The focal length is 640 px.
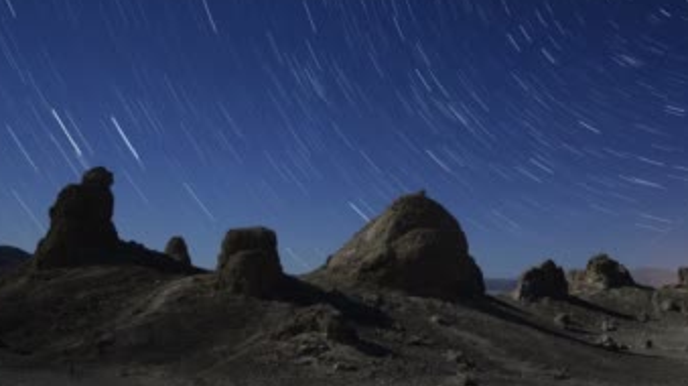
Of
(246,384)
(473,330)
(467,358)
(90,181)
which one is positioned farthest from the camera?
(90,181)

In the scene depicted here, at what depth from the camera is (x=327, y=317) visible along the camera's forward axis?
30.9 metres

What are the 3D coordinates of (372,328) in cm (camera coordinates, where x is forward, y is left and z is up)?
(3392, -161, -719)

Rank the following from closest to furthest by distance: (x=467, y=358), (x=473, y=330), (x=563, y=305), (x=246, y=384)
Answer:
(x=246, y=384), (x=467, y=358), (x=473, y=330), (x=563, y=305)

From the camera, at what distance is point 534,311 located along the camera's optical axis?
54.6 meters

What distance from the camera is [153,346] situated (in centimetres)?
3011

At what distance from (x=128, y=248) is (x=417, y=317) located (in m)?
21.3

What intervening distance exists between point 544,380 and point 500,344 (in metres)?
6.41

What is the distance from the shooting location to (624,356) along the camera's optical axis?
36.2 m

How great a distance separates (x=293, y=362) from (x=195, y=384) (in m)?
4.07

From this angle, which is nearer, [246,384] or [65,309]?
[246,384]

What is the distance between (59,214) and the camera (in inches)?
1765

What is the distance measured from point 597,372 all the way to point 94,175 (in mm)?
35178

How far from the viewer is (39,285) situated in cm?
3908

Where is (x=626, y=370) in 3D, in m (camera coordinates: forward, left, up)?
(31.80, -14.75, -9.33)

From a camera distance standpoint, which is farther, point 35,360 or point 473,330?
point 473,330

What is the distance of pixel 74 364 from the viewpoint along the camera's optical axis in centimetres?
2878

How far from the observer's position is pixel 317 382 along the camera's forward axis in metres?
25.7

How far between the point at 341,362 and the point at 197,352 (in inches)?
261

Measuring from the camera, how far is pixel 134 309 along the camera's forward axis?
34445 mm

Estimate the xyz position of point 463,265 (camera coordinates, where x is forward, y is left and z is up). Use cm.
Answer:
(4679, -901, -543)

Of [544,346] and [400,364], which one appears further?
[544,346]

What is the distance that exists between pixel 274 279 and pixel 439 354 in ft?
34.5
